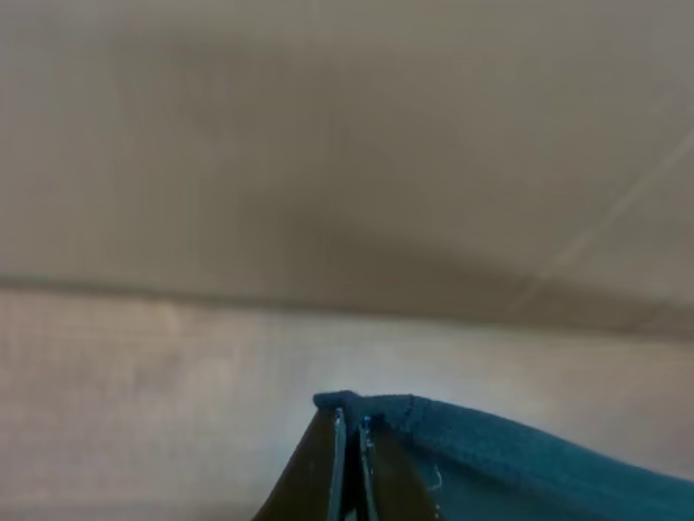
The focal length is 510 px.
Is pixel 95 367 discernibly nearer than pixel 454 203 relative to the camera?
No

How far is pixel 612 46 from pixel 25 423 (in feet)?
1.524

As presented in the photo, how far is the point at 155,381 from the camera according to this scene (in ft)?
1.402

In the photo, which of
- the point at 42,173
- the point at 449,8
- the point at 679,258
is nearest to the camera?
the point at 449,8

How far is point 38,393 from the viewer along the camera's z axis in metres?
0.409

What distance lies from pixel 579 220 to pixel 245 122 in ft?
0.731

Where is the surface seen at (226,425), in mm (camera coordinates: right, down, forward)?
(-99, 135, 417)

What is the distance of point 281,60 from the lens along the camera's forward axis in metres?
0.231

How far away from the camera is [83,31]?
22.3 cm

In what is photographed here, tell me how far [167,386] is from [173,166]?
210 mm

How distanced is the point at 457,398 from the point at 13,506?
356 mm

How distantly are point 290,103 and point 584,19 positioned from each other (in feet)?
0.449

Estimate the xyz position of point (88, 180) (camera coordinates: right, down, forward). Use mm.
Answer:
(-162, -50, 317)

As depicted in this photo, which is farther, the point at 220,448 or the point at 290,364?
the point at 290,364

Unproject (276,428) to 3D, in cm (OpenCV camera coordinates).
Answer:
(-5.8, 13.9, 42.1)

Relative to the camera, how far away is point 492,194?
0.312 m

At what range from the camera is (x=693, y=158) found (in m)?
0.277

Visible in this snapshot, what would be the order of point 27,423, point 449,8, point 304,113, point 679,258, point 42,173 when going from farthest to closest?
point 27,423
point 679,258
point 42,173
point 304,113
point 449,8

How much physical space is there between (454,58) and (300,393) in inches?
12.15

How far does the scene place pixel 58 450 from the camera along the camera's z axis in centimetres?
39.1

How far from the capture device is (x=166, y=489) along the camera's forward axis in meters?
0.388

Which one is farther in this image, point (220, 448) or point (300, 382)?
point (300, 382)

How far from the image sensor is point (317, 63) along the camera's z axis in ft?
0.762
